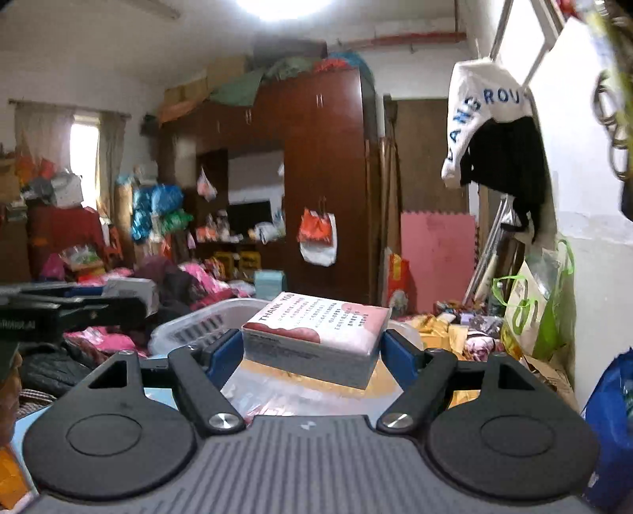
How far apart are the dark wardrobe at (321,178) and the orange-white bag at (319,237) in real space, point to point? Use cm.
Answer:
52.8cm
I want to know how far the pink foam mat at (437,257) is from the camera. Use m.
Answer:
2.621m
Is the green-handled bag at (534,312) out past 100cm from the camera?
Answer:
nope
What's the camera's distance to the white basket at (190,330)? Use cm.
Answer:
36.4cm
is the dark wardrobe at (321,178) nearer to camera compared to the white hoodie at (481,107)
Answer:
nope
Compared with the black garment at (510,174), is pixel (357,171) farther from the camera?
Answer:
yep
